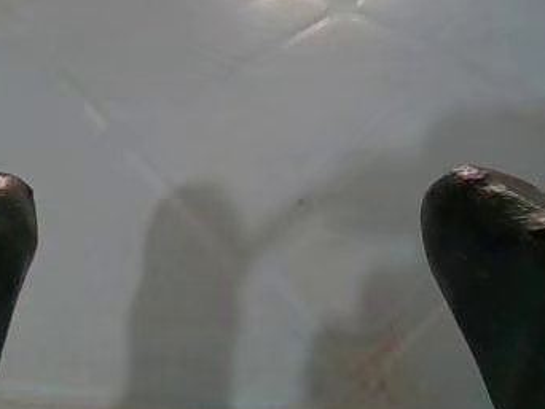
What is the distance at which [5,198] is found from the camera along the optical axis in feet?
0.299

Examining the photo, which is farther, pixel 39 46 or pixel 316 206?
pixel 39 46

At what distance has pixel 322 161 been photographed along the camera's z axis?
0.196m

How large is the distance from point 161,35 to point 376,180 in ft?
0.426

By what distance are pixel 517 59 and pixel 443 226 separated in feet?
0.484

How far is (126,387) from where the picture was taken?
0.473 feet

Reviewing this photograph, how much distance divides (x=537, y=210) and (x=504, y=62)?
15.5 cm

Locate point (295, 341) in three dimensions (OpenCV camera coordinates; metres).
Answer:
(0.005, 0.031, 0.150)

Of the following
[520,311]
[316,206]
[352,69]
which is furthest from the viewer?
[352,69]

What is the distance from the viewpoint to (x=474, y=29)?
0.247 meters

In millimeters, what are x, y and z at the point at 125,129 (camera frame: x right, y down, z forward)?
(-51, -26, 219)

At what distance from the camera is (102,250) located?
0.176 metres

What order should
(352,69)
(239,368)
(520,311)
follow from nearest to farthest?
(520,311) < (239,368) < (352,69)

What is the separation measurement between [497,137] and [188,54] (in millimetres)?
121

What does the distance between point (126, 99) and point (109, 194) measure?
55 millimetres

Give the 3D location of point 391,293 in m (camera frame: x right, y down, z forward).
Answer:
(0.027, 0.021, 0.158)

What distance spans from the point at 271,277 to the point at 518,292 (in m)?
0.087

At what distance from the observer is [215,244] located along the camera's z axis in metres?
0.174

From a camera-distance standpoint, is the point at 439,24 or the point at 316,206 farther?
the point at 439,24

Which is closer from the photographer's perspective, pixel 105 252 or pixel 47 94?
pixel 105 252

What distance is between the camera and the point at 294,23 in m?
0.266

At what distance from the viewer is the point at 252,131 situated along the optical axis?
21.2 cm

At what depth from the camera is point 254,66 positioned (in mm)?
243
